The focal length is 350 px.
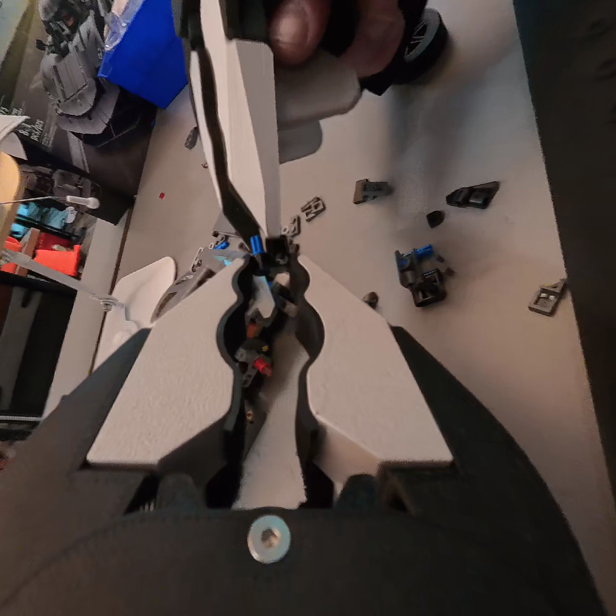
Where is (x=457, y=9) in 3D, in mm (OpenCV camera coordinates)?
(92, -189, 225)

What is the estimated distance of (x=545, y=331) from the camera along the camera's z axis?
6.14 inches

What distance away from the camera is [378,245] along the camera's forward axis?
217 millimetres

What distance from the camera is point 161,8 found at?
1.326 feet

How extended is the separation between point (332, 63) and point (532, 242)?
116 mm

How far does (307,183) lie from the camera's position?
0.894ft

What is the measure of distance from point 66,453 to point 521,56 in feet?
0.842

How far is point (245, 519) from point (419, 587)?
2.4 cm

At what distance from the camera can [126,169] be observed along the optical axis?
51.5cm

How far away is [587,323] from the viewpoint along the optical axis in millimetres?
141

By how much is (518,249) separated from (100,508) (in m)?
0.182

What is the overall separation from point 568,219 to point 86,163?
1.824 ft

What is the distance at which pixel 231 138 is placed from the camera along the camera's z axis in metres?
0.121

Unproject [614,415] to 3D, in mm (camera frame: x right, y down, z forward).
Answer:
(99, 34, 129)

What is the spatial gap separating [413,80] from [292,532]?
10.45 inches

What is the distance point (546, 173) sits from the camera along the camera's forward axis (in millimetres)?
165

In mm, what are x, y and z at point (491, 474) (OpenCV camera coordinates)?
(31, 28, 66)

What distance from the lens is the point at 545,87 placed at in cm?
16.7
